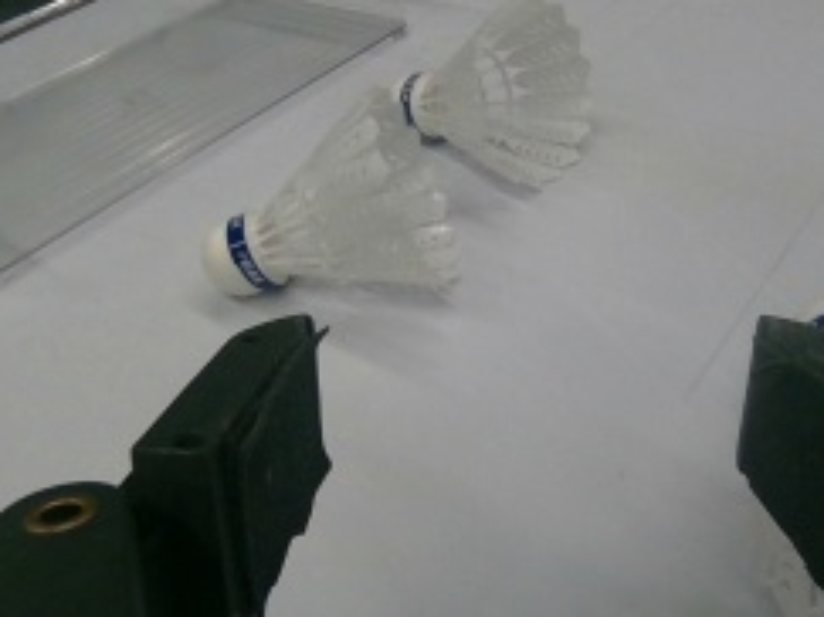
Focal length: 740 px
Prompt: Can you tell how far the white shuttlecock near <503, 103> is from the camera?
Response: 10.8 in

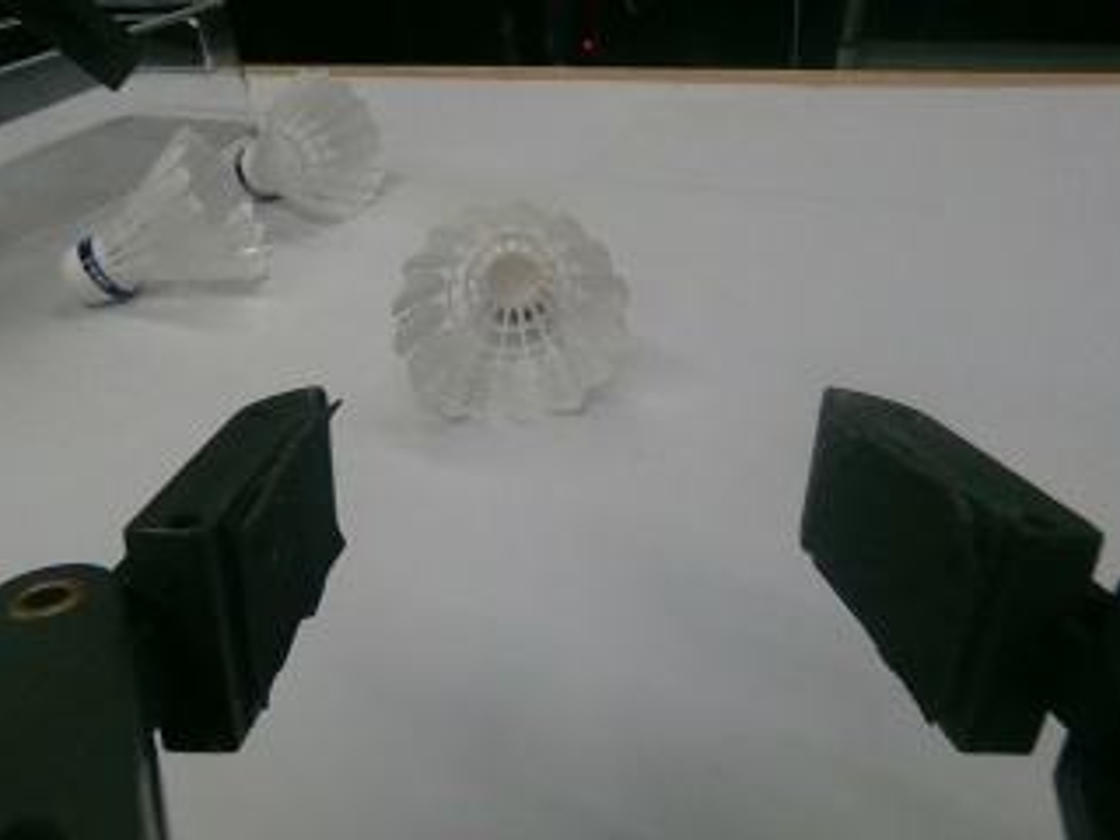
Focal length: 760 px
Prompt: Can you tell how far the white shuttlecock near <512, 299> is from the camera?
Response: 8.7 in

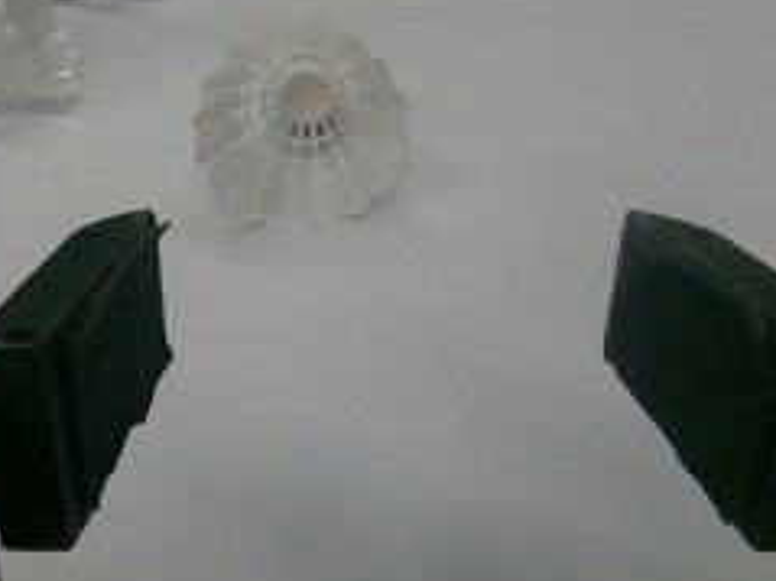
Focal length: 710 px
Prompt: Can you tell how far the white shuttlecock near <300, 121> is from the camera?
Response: 8.9 in

